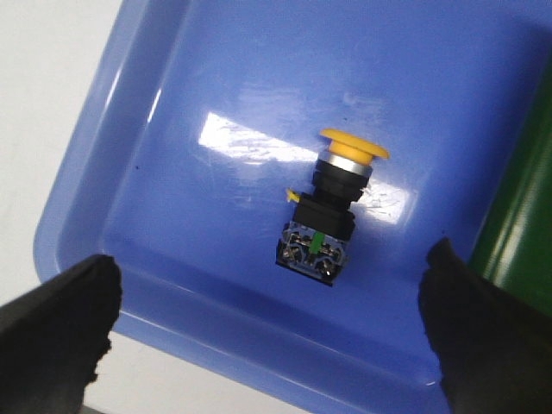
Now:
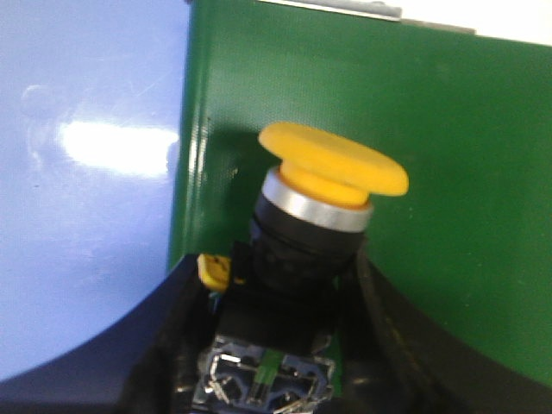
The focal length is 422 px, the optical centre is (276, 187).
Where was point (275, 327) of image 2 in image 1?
moved
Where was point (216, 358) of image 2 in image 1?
moved
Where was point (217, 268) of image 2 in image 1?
moved
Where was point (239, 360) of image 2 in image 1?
moved
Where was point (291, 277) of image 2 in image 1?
moved
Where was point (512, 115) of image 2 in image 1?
out of view
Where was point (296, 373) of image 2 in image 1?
moved
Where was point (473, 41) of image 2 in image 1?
out of view
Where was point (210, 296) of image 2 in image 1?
on the gripper
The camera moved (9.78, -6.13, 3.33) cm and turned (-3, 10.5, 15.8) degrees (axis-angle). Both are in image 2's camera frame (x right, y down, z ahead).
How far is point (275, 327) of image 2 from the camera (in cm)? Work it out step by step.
In image 1: it moved, so can't triangulate
Depth by eye ≈ 10.8 cm
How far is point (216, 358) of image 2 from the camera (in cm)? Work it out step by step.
In image 1: it moved, so can't triangulate
Depth by eye ≈ 11.0 cm
